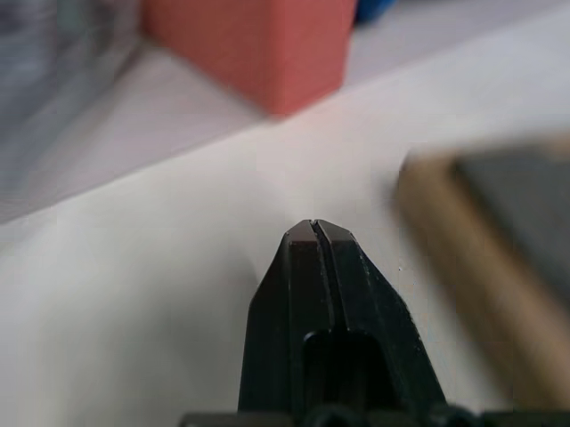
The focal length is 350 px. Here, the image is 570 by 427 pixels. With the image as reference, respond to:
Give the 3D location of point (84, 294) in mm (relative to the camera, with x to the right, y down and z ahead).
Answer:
(-60, 24, 104)

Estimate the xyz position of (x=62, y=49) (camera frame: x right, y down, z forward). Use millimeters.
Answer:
(-87, -65, 136)

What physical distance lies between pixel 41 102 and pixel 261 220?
0.305 ft

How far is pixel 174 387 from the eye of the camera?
86 mm

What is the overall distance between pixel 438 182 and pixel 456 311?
0.04m

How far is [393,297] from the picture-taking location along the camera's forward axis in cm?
6.7

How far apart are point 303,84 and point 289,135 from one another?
0.02 meters

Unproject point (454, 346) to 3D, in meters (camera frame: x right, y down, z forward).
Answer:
(0.048, 0.037, 0.098)

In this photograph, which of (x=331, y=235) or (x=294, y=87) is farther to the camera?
(x=294, y=87)

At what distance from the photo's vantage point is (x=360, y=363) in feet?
0.20

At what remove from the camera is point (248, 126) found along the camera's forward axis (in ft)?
0.53

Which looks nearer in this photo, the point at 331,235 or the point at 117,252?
the point at 331,235

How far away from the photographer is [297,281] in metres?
0.07

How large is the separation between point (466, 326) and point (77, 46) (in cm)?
18.0

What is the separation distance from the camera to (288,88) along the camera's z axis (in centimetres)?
15.1

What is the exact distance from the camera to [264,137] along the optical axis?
15.7 centimetres

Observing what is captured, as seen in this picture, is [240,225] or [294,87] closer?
[240,225]

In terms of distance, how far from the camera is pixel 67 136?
147 mm

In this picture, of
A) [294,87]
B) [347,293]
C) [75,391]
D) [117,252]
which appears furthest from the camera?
[294,87]

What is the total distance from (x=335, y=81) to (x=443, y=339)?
0.403 ft

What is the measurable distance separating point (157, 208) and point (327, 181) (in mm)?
65

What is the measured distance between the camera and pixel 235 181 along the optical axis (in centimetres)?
13.8

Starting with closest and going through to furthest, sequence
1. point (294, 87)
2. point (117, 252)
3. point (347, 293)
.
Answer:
point (347, 293) → point (117, 252) → point (294, 87)
